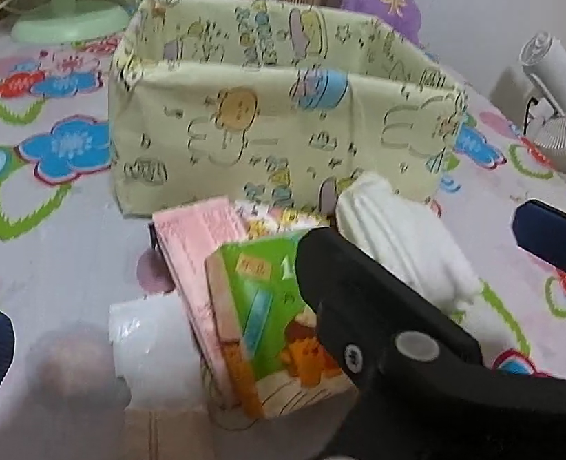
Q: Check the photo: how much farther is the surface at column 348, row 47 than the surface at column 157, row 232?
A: 0.138 m
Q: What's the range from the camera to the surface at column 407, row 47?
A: 0.270 m
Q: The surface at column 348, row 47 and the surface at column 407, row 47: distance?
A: 0.069 m
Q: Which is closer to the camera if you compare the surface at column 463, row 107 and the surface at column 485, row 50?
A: the surface at column 463, row 107
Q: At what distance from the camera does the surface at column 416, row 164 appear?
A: 0.238 m
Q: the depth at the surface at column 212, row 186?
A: 0.221 m
